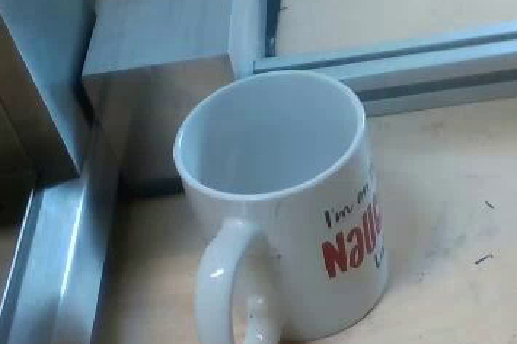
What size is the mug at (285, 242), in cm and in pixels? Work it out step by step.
Physical size ≈ 12.1 cm
Endpoints: (262, 75), (299, 340)
Apparent size = √((299 − 262)² + (340 − 75)²) = 268 px
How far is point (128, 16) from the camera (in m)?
0.473
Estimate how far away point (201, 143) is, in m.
0.385
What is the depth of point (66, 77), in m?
0.437
